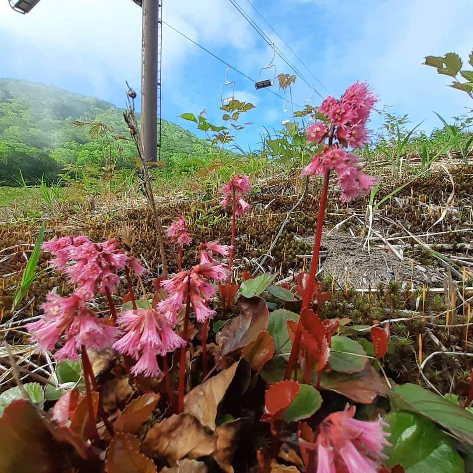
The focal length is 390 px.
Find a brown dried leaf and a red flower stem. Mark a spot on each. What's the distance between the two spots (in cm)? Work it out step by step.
Brown dried leaf: pixel (179, 439), depth ≈ 17.1 cm
Red flower stem: pixel (311, 276), depth ≈ 17.3 cm
Gap across the image ≈ 9.1 cm
Depth gap = 17.3 − 17.1 = 0.2 cm
Straight-line distance = √(gap across the image² + depth gap²) = √(9.1² + 0.2²) = 9.1 cm
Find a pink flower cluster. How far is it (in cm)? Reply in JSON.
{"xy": [346, 135], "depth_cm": 16.7}
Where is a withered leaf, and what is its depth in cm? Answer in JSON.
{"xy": [216, 393], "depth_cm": 18.0}
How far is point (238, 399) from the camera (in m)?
0.204
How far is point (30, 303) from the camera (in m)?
0.310
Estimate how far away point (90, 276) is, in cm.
17.1
